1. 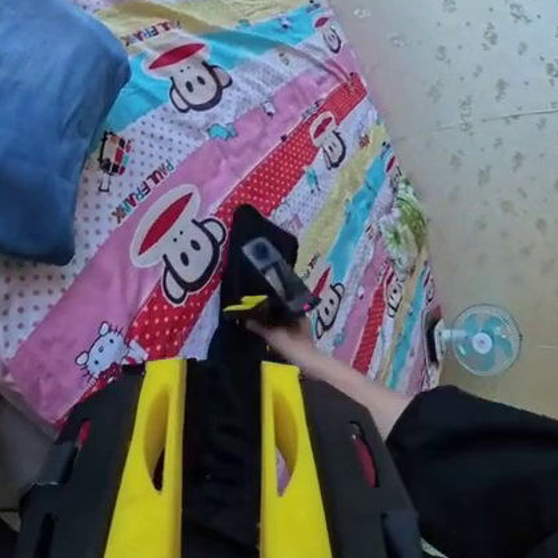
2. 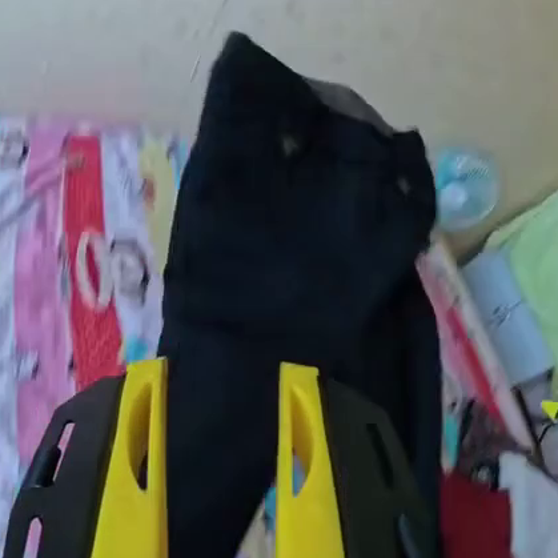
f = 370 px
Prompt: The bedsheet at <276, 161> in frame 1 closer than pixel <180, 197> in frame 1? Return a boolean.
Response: false

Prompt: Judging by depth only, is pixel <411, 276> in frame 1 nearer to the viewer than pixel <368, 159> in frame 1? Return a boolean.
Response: false

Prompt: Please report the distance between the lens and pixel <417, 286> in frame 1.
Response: 149.2 centimeters

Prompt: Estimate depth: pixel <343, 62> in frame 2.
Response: 101.5 centimeters

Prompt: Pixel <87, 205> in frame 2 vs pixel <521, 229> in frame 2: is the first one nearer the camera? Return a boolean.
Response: true

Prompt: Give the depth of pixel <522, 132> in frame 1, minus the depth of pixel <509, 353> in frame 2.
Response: -58.0 centimeters

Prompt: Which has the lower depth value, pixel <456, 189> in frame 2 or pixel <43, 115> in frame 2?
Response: pixel <43, 115> in frame 2

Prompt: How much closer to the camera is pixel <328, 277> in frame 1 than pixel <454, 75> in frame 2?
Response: 20.6 centimeters

